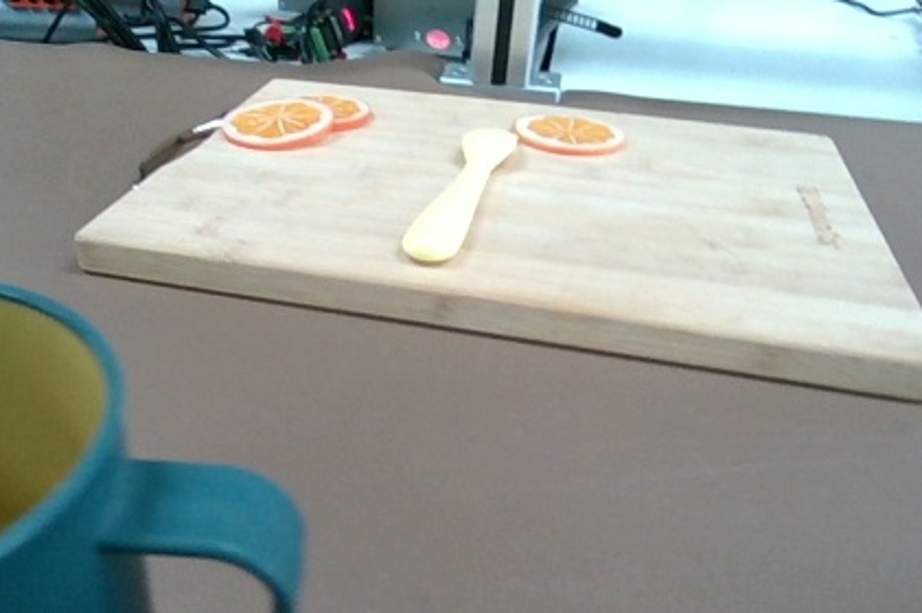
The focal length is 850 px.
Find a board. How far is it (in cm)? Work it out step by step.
Position in the image: (552, 228)
Edge pixels: (169, 159), (902, 274)
Size in pixels = sqrt((902 - 169)^2 + (274 - 159)^2) = 742 px
Real size: about 32.8 cm
Distance from the camera = focal length * real size / size in pixels = 850 * 32.8 / 742 = 37.6 cm
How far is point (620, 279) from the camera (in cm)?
32.6
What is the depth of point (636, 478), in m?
0.258
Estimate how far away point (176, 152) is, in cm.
45.8
